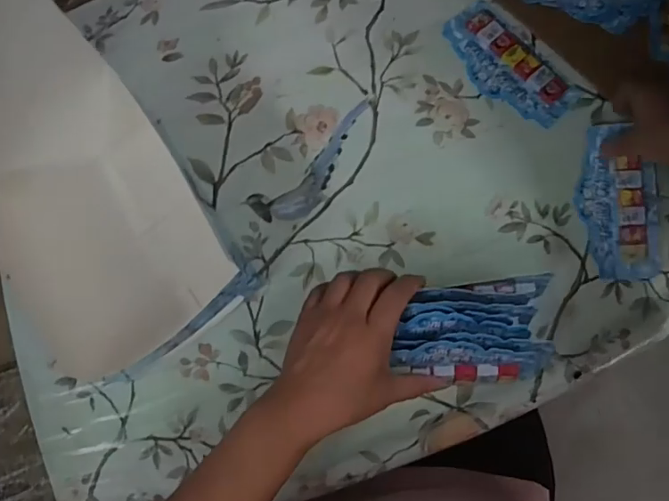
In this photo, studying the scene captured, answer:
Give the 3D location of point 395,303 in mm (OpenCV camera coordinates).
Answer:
(43, 38, 387)

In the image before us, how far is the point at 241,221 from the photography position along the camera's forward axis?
1.630ft

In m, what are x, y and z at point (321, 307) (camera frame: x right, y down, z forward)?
(-0.010, 0.042, 0.403)

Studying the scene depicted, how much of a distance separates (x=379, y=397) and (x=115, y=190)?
30.3cm

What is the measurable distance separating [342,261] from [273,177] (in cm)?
10.2

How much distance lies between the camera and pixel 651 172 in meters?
0.452

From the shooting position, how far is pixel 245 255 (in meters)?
0.490

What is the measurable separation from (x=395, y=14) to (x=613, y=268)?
33.2 centimetres

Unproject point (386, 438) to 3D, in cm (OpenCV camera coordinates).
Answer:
(4.2, 15.8, 44.0)

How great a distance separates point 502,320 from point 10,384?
47.9cm

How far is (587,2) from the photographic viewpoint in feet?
1.584

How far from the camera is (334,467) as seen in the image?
43.9 centimetres

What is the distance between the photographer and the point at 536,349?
1.307 ft

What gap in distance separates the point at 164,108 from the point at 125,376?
265mm

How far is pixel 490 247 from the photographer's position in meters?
0.472

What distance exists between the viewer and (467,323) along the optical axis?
401 millimetres

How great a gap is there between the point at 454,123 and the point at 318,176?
137 millimetres

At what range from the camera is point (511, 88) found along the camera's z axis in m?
0.498
